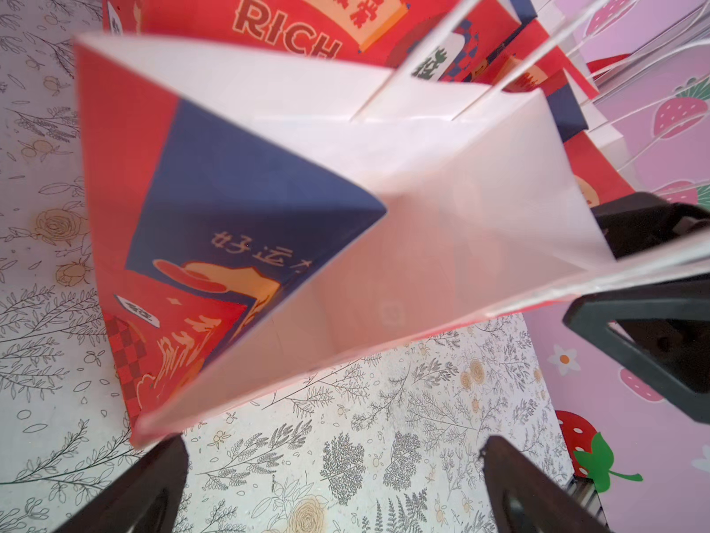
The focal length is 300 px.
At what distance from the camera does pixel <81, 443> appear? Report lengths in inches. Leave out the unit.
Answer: 8
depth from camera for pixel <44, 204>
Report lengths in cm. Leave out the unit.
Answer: 23
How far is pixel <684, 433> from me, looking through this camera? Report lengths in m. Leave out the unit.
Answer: 0.54
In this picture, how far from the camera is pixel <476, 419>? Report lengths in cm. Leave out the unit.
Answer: 47
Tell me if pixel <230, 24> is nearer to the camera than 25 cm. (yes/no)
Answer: yes
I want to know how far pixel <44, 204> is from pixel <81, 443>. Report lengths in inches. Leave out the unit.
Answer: 7
